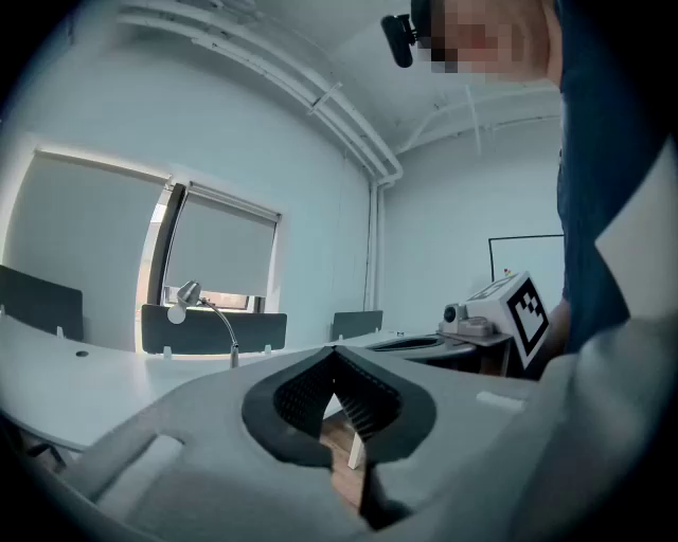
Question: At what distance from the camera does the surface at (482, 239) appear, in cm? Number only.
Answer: 133.8

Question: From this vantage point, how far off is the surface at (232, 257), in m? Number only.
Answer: 1.009

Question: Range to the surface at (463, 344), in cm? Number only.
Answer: 10.4

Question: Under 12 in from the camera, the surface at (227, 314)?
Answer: No

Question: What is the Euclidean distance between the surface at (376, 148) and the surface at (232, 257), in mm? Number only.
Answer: 2274

